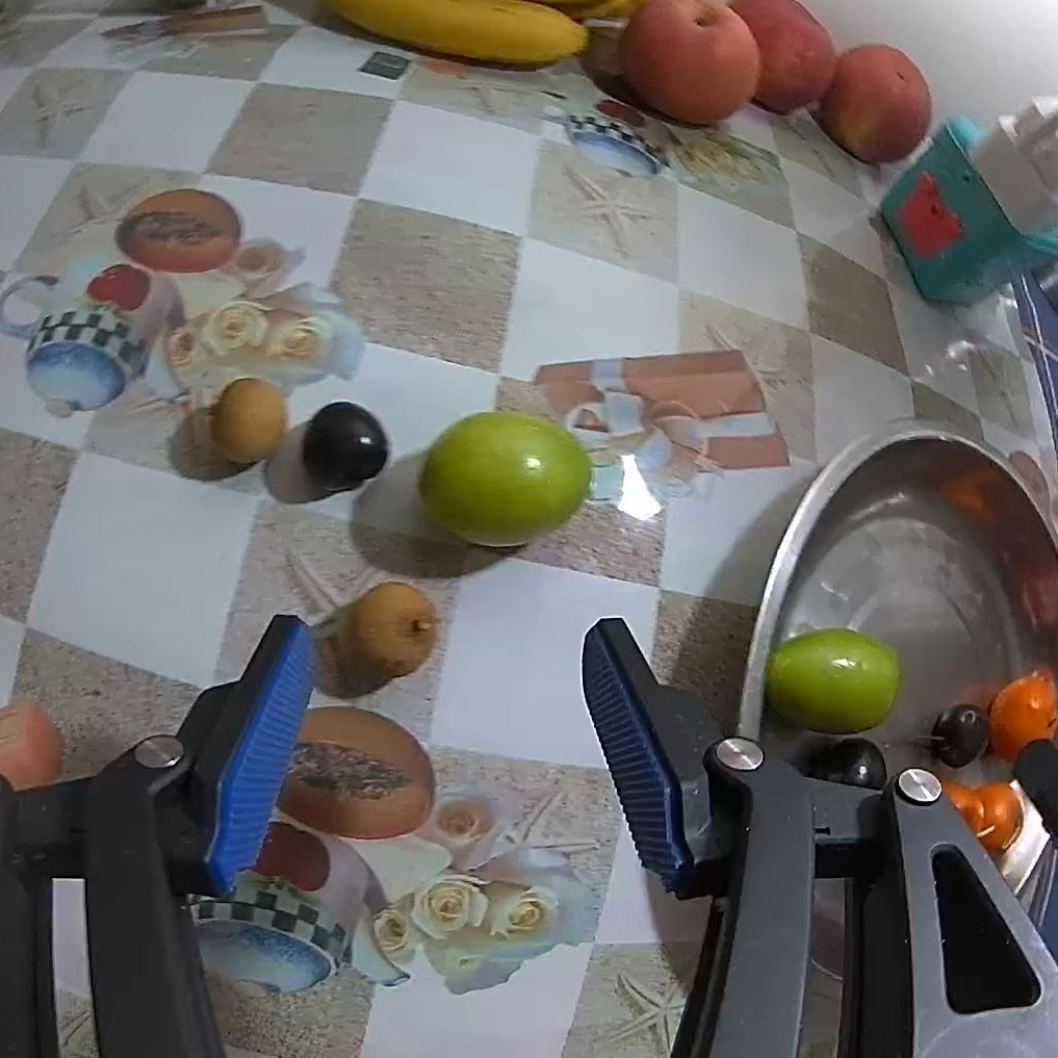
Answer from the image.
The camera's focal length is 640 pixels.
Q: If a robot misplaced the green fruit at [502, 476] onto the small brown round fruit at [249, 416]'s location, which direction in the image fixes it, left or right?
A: right
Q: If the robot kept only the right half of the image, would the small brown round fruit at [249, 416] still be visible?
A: no
